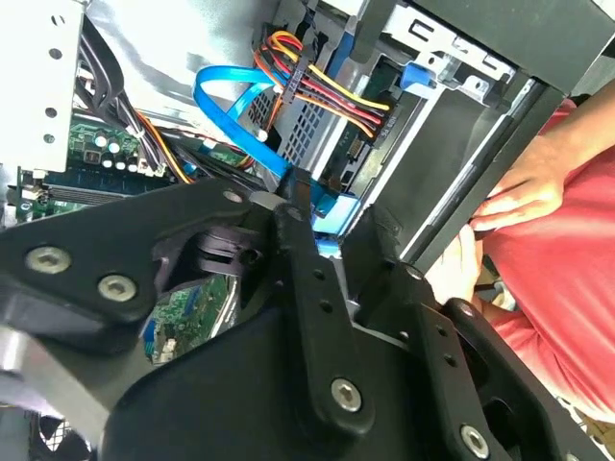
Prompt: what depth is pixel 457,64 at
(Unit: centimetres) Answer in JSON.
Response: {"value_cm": 18.1}

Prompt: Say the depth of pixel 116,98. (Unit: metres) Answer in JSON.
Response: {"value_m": 0.208}

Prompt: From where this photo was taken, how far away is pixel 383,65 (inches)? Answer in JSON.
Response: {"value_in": 7.2}

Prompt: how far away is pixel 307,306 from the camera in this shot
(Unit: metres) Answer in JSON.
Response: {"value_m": 0.078}

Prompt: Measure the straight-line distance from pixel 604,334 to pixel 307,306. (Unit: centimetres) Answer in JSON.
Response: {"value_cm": 74.2}

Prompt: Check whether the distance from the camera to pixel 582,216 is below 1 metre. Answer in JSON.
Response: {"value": true}

